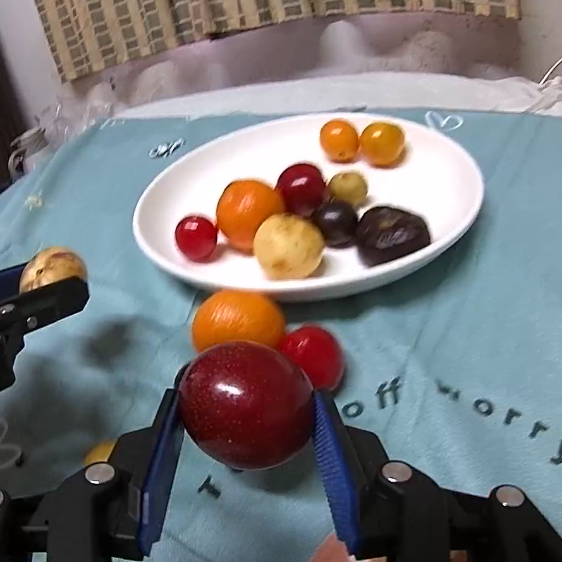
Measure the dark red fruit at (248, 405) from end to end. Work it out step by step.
Physical size ~ 4.0 cm
Edges: (178, 405), (313, 405)
Apparent size = 313 - 178 = 135 px
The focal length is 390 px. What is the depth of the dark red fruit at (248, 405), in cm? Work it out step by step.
Distance from the camera = focal length * physical size / apparent size = 390 * 4.0 / 135 = 11.6 cm
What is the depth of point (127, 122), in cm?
65.0
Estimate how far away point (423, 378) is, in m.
0.156
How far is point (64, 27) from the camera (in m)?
0.996
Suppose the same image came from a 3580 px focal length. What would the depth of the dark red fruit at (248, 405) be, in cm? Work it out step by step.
Distance from the camera = focal length * physical size / apparent size = 3580 * 4.0 / 135 = 106.1 cm
